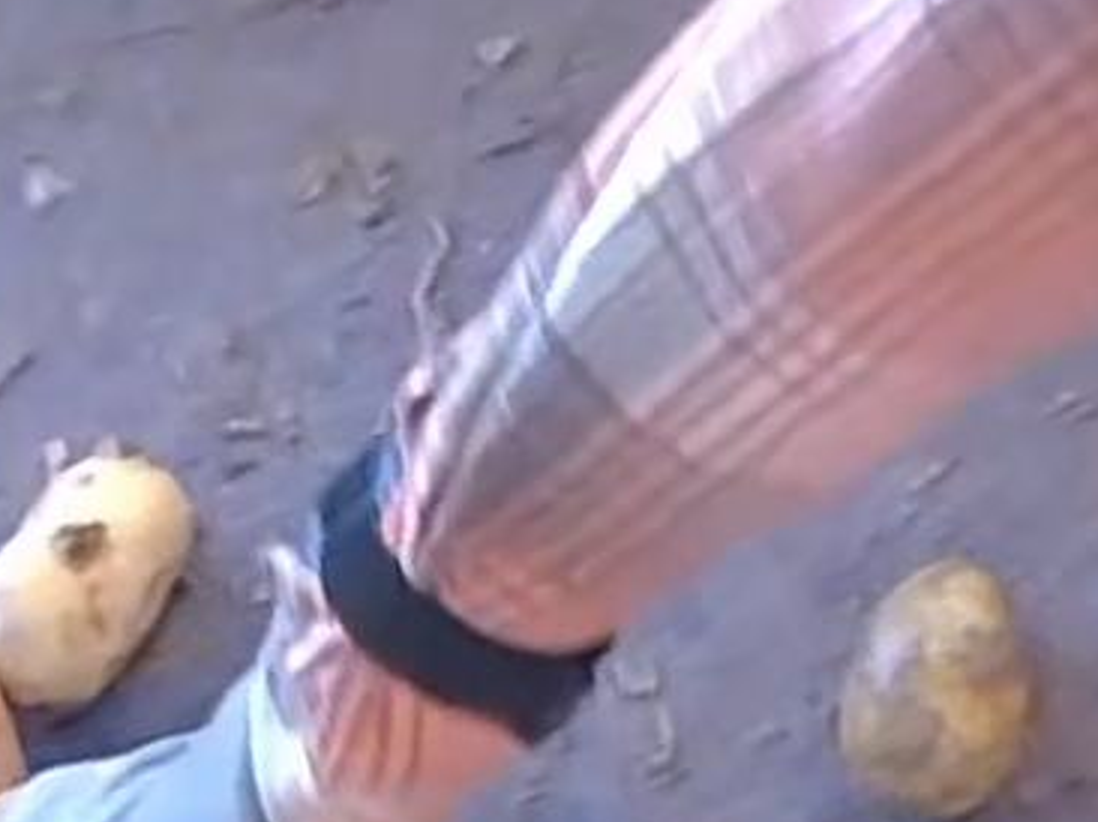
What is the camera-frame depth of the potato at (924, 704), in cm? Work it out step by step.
Edge pixels: (943, 558), (943, 820)
Actual size across the view ≈ 7.2 cm
Size in the image = 820 - 558 = 262 px
Focal length ≈ 2080 px
Distance from the camera = focal length * actual size / size in the image = 2080 * 7.2 / 262 = 57.2 cm
